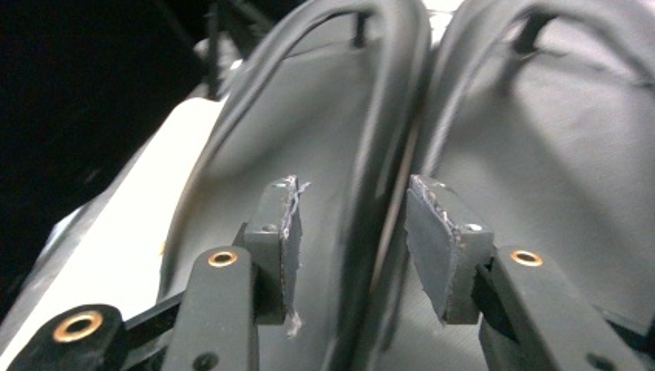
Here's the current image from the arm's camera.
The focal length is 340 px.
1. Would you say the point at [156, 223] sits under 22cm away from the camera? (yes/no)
no
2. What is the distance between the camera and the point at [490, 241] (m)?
It's roughly 0.073m from the lens.
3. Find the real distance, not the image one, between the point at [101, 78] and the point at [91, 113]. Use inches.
~4.6in
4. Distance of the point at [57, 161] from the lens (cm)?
It's roughly 103.2cm from the lens.
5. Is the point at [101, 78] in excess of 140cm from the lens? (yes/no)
no
